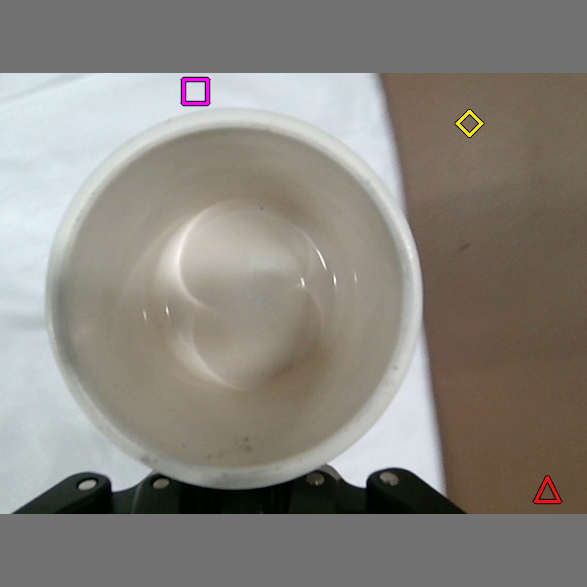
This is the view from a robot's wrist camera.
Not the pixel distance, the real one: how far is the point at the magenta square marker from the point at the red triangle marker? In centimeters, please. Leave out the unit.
41.2

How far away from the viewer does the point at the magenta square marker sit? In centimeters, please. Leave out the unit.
32.7

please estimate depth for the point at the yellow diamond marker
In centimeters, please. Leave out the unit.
32.2

